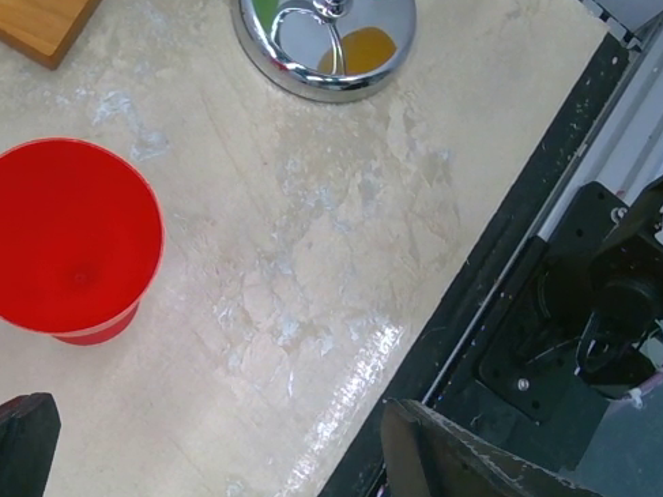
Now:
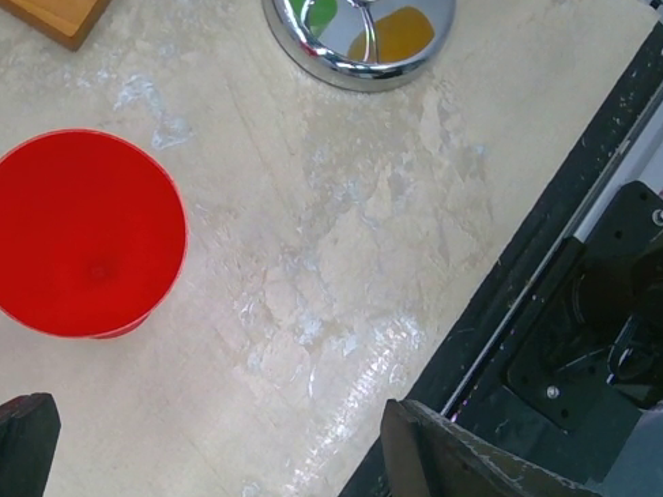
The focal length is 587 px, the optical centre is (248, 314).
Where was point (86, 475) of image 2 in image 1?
[73, 479]
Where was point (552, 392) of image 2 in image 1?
[522, 385]
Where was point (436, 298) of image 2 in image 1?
[408, 298]
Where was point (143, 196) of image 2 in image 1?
[121, 202]
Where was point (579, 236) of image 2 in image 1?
[542, 235]
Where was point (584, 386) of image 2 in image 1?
[553, 377]
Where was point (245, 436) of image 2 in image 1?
[228, 436]
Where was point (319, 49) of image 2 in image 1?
[288, 64]
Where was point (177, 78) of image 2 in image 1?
[153, 93]
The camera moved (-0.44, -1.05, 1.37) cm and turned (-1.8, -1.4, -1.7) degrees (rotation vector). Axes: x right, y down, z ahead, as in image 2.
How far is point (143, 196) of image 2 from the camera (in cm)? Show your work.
Same point in image 1: (121, 202)
Lens distortion: small
With the camera's turn undone = (121, 202) rotated by (1.8, 1.4, 1.7) degrees = (139, 180)
Parallax in y = 180 - 196 = -16 px
Pixels from centre = 180 - 314 = -134 px
Depth = (focal length · move down - pixels from centre · move ahead) / parallax = (587 · (-1.05) - (-134) · 1.37) / (-16) = (-616.35 - (-183.58)) / (-16) = -432.77 / (-16) = 27.0 cm
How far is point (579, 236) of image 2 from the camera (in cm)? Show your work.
Same point in image 1: (542, 235)
Lens distortion: small
With the camera's turn undone = (542, 235) rotated by (1.8, 1.4, 1.7) degrees = (564, 224)
Parallax in x = 564 - 579 = -15 px
Pixels from centre = 564 - 248 = 316 px
Depth = (focal length · move right - pixels from centre · move ahead) / parallax = (587 · (-0.44) - 316 · 1.37) / (-15) = (-258.28 - 432.92) / (-15) = -691.2 / (-15) = 46.1 cm
